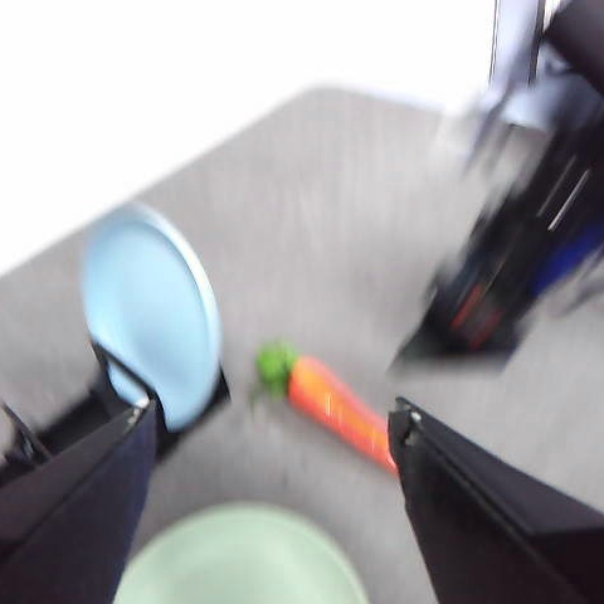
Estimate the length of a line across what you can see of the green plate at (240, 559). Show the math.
True size ≈ 16.7 cm
Edge pixels: (139, 553), (342, 553)
Apparent size = 342 − 139 = 203 px
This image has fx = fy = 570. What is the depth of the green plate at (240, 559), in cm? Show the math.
Depth = focal length × true size / apparent size = 570 × 16.7 / 203 = 46.9 cm
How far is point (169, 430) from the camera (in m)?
0.536
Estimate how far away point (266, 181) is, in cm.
85.2
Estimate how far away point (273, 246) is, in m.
0.743
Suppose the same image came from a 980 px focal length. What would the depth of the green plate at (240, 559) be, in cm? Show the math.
Depth = focal length × true size / apparent size = 980 × 16.7 / 203 = 80.6 cm
